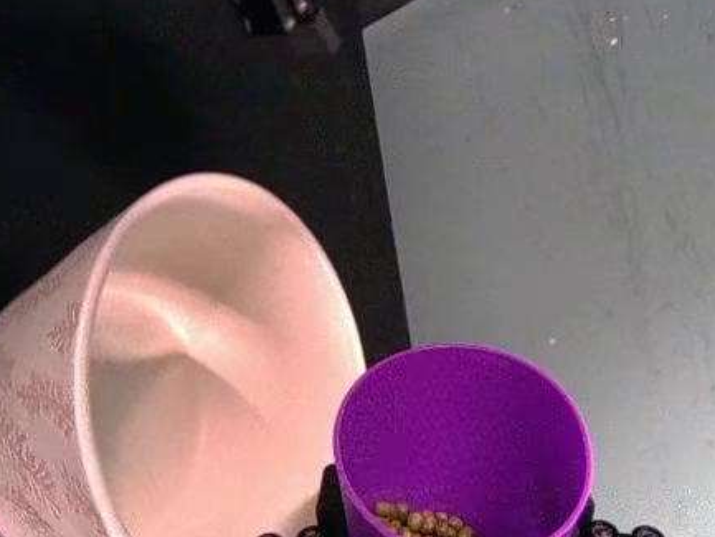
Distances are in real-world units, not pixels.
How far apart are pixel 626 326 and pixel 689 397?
0.10 meters

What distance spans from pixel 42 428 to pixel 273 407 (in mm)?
117

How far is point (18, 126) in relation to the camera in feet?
0.79

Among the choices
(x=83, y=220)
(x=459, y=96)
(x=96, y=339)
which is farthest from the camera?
(x=459, y=96)

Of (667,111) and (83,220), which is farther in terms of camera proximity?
(667,111)

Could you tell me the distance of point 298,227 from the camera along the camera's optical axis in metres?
0.24

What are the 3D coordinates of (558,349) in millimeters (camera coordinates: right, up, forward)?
(230, -92, 728)

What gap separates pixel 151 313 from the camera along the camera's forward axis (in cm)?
25.5

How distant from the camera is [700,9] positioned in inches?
26.80

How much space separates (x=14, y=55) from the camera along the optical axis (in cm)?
24.7

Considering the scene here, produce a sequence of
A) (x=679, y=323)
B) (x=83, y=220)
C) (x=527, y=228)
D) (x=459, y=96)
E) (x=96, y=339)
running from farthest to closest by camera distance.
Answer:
(x=459, y=96) → (x=527, y=228) → (x=679, y=323) → (x=83, y=220) → (x=96, y=339)

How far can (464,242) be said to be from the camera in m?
0.80

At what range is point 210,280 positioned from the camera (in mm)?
251

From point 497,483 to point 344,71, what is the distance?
15.44 inches

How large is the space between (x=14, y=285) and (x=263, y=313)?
0.286 feet

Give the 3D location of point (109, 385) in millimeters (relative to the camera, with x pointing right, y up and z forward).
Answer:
(-88, -42, 239)

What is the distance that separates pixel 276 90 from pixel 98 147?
158 mm

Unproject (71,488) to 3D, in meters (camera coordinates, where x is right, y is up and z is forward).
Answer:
(-0.066, -0.051, 0.156)

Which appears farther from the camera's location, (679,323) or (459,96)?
(459,96)

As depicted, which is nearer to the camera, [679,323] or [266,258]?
[266,258]

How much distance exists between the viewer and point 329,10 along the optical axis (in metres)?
0.49

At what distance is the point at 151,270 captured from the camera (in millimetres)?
239

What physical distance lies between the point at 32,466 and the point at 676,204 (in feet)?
2.21
